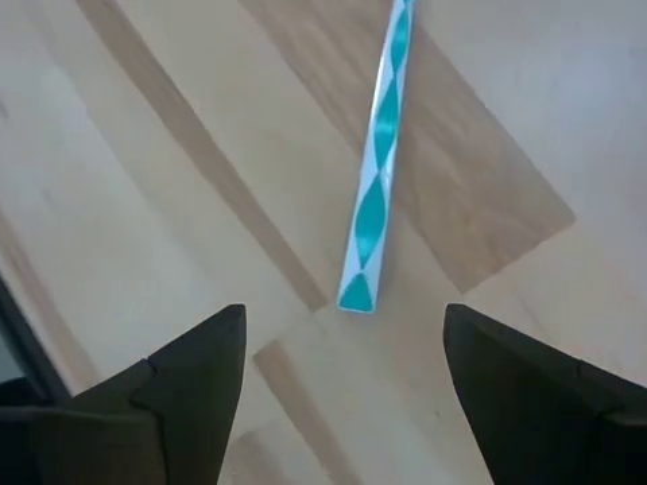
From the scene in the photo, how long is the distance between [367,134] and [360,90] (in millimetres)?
17

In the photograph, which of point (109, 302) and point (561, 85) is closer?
point (561, 85)

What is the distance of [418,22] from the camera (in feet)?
0.528

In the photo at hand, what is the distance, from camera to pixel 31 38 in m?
0.210

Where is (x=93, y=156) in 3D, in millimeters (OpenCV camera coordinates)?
(-109, -41, 203)

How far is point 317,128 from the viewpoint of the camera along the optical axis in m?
0.173

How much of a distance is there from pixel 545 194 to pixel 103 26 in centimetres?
20.2

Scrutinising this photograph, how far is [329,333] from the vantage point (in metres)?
0.176

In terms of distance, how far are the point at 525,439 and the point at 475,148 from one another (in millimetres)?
109

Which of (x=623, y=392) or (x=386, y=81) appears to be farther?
(x=386, y=81)

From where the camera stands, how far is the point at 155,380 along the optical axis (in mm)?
65

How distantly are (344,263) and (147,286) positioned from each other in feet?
0.307

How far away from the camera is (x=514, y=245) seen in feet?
0.514

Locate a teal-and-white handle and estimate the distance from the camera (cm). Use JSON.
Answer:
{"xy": [376, 177], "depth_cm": 15.9}

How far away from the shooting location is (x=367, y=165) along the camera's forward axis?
0.161m

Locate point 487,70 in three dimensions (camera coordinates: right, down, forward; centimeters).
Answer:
(5.7, -6.0, 15.6)

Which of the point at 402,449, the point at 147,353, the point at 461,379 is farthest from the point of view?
the point at 147,353

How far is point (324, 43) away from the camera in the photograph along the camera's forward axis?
6.72 inches
